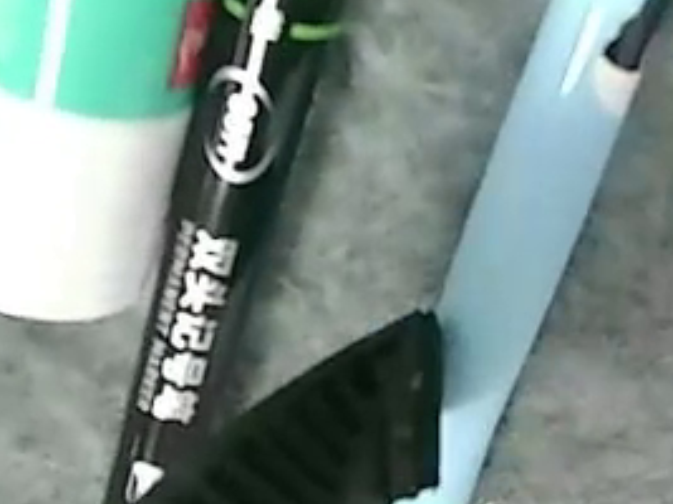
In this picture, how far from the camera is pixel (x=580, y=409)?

5.0 inches

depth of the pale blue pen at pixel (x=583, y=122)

4.3 inches

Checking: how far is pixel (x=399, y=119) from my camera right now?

4.5 inches

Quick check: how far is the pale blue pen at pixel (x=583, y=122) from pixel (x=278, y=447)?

1.7 inches

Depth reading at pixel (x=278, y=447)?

4.2 inches

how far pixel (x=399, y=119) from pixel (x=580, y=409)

1.6 inches

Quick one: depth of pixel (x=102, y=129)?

4.2 inches

